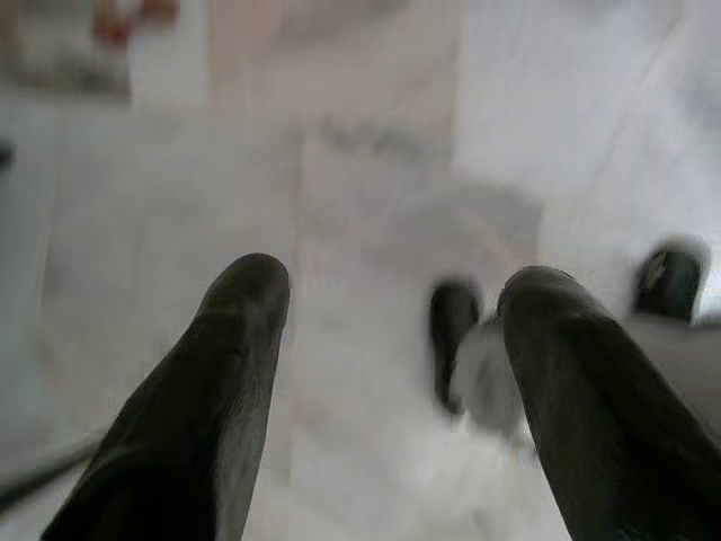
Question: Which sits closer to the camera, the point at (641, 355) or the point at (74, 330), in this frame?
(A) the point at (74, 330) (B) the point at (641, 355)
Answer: B

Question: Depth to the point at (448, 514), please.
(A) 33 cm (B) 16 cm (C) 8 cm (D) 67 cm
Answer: D

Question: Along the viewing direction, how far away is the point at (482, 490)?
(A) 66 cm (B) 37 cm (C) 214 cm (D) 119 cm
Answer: A

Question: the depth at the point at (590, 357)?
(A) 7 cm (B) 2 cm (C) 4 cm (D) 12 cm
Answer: A

